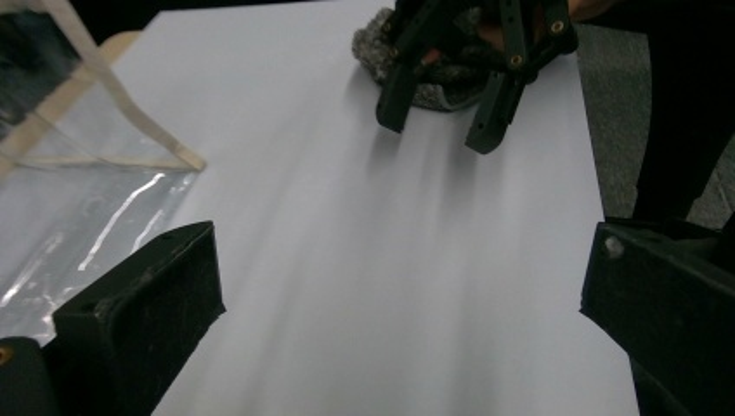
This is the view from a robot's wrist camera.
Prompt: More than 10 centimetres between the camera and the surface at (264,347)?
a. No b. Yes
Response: b. Yes

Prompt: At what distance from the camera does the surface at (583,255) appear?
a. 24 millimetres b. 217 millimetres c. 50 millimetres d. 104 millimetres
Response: b. 217 millimetres

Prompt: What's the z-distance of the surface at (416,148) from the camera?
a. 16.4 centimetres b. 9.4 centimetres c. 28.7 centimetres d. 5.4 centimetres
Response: c. 28.7 centimetres

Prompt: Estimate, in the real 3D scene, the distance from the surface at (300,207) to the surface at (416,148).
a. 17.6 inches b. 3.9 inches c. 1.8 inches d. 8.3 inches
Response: b. 3.9 inches

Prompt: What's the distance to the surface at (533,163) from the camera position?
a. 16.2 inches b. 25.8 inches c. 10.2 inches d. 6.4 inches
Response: c. 10.2 inches

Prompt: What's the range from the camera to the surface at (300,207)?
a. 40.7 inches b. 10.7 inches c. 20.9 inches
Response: b. 10.7 inches

